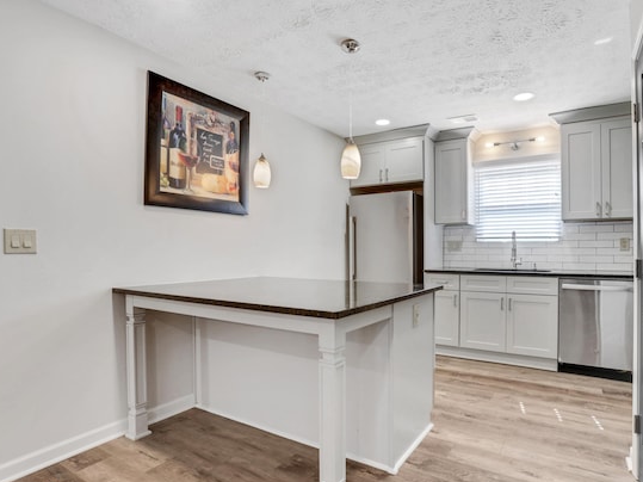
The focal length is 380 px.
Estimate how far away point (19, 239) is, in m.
1.930
